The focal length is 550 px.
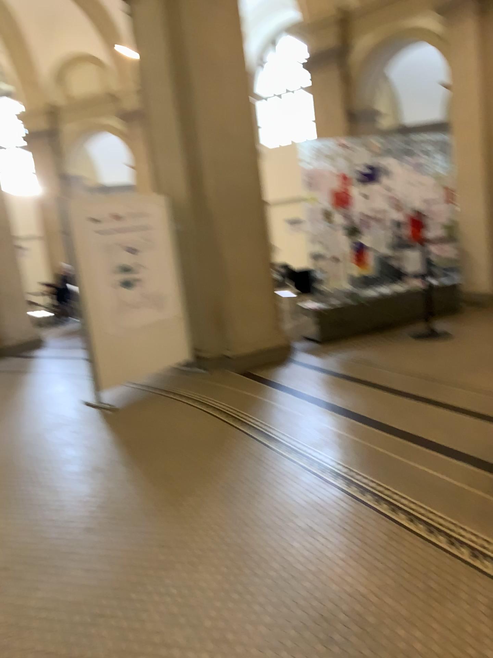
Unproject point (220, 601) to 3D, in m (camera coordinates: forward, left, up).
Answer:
(2.23, 0.11, -1.11)

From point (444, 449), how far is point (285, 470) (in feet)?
3.17

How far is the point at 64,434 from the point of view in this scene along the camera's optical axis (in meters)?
4.49

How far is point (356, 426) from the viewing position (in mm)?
3863

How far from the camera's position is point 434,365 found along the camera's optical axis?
494 centimetres

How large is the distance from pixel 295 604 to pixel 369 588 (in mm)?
304

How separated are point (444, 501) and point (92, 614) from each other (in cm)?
171

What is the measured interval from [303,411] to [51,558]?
216 centimetres

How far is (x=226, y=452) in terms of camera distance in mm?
3723

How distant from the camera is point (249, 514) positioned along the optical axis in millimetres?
2869

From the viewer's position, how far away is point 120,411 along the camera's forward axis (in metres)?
4.93

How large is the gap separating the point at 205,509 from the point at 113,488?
72cm

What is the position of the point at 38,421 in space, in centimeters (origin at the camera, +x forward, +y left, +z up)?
(491, 187, -84)

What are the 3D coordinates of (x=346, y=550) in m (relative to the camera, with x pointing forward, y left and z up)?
(2.45, -0.44, -1.00)

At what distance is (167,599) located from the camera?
229 centimetres

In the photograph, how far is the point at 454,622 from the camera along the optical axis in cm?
196

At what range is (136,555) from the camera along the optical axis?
2629mm
